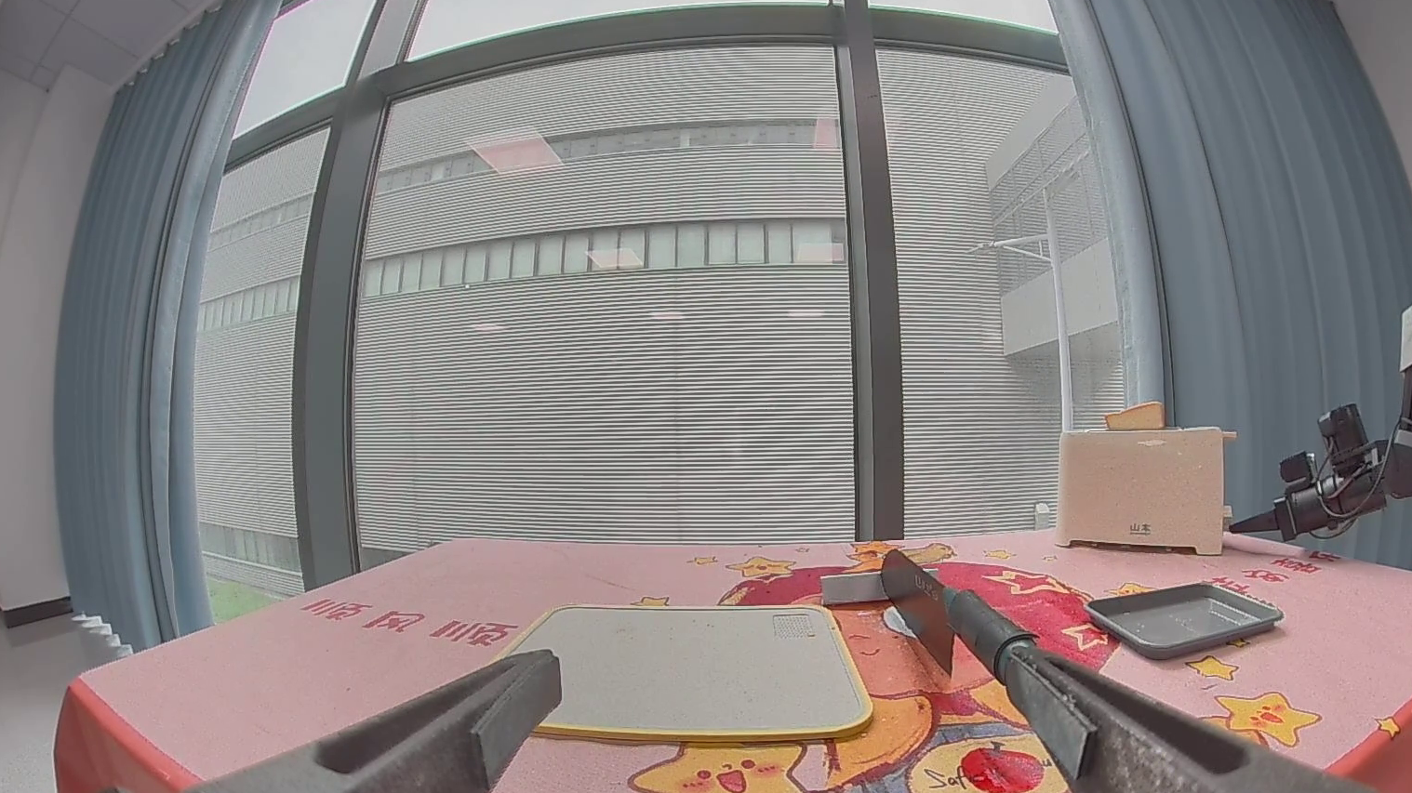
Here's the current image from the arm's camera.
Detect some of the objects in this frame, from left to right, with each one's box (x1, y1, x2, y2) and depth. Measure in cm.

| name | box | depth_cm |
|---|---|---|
| white cutting board | [506, 606, 872, 742] | 30.2 |
| beige toaster | [1057, 403, 1234, 555] | 52.6 |

